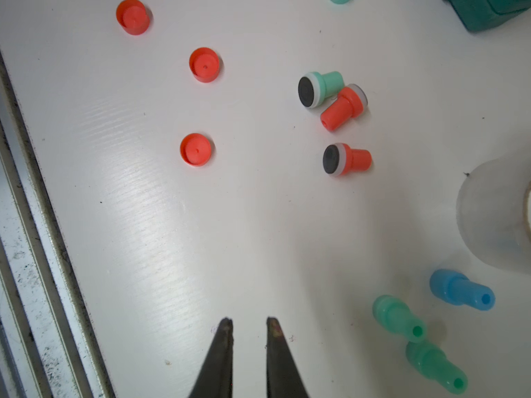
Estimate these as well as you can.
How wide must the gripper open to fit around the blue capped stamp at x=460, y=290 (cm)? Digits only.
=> 2.4
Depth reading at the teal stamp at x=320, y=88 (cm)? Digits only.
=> 19.3
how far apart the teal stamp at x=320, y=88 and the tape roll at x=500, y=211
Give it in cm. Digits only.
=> 16.6
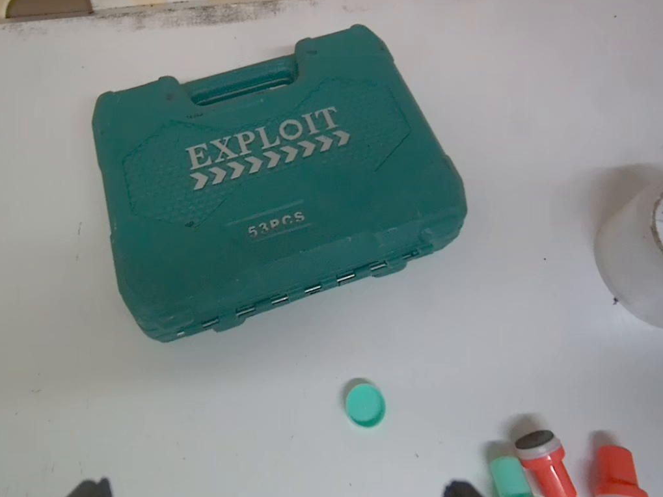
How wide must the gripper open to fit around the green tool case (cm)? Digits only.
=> 23.8
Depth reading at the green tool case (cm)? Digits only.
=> 30.2
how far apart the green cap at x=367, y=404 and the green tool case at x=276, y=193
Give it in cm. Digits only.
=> 14.8
